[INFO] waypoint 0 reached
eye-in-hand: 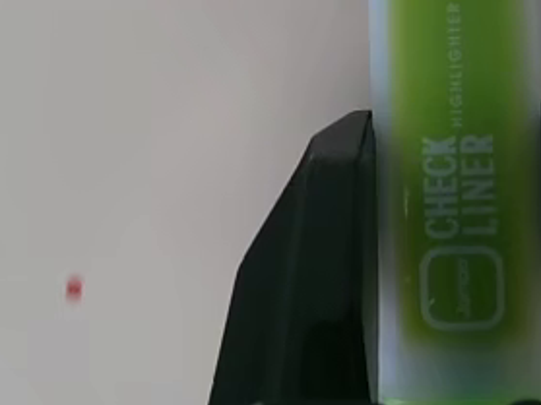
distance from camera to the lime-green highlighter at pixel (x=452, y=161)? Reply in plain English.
Roughly 0.106 meters from the viewpoint.
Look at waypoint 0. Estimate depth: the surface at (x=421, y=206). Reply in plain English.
0.107 meters from the camera.
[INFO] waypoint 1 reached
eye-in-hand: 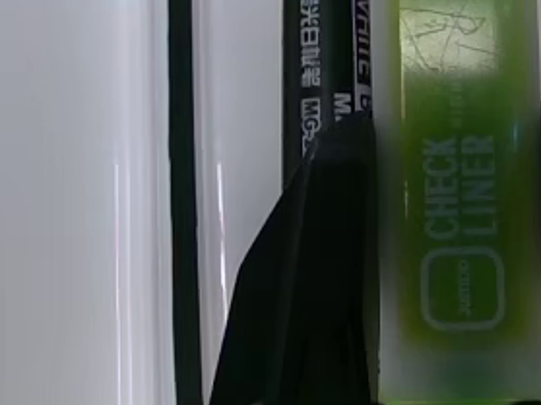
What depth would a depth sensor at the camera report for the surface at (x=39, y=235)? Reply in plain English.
The camera is 0.154 meters from the surface at (x=39, y=235).
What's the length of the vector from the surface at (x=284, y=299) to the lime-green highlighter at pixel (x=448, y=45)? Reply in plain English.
Close to 0.043 meters.
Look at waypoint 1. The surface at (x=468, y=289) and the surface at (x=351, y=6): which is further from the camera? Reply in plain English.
The surface at (x=351, y=6) is further.
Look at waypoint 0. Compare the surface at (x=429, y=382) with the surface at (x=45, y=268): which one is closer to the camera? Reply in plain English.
the surface at (x=429, y=382)
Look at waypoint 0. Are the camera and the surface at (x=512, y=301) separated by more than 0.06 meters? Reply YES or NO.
YES
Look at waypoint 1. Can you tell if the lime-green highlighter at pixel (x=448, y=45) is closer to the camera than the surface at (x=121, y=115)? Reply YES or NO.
YES
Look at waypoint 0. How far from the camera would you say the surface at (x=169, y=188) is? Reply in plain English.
About 0.180 meters.
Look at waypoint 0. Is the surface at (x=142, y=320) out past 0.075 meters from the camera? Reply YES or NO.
YES
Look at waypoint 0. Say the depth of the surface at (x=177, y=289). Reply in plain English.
It's roughly 0.181 meters from the lens.
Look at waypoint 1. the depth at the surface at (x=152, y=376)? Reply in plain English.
Looks like 0.162 meters.
